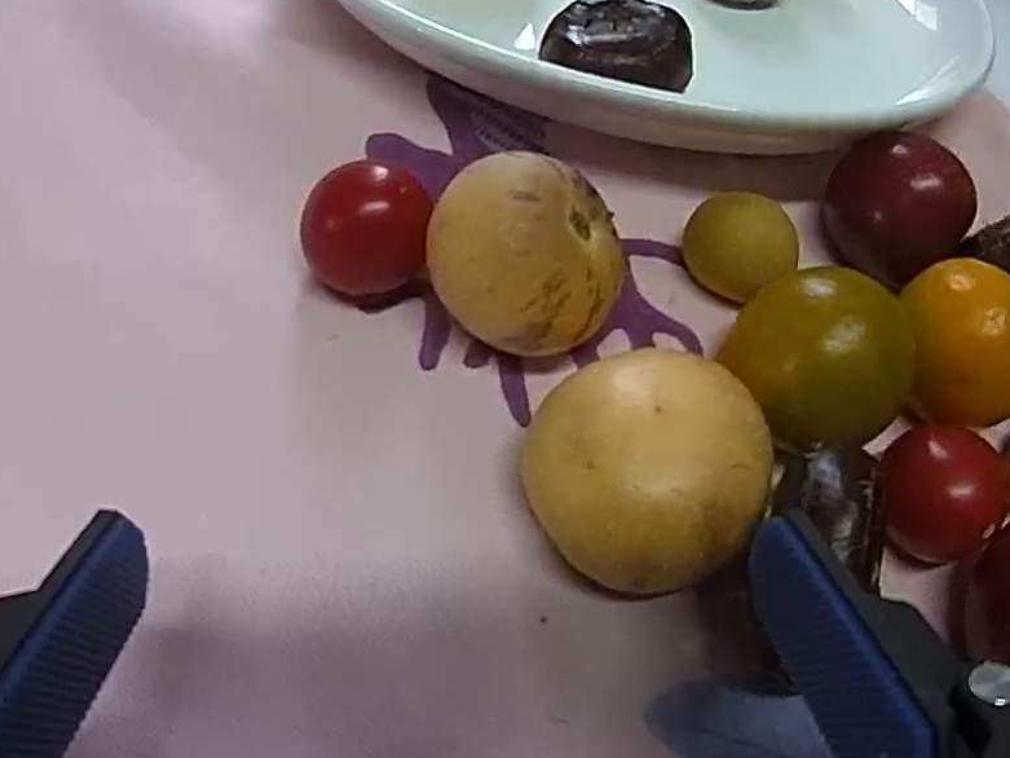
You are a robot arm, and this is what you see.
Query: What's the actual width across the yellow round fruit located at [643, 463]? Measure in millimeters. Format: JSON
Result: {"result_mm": 43}
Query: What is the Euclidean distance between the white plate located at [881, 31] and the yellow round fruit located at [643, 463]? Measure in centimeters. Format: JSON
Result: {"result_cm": 22.2}
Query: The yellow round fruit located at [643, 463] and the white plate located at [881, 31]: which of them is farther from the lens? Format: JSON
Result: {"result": "white plate"}
